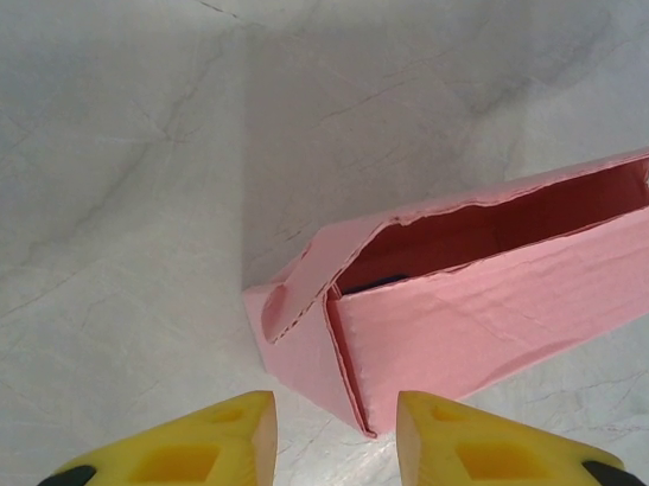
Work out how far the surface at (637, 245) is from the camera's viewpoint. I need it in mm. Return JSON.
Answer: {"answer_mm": 161}
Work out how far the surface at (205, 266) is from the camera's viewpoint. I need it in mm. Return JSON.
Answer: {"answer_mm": 209}
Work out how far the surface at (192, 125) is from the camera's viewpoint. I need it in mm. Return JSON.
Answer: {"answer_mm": 212}
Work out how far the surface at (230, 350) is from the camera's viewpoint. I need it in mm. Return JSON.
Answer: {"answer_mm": 209}
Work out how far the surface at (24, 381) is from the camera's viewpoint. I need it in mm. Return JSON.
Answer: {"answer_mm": 180}
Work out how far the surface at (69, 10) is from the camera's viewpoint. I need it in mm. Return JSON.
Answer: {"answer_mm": 198}
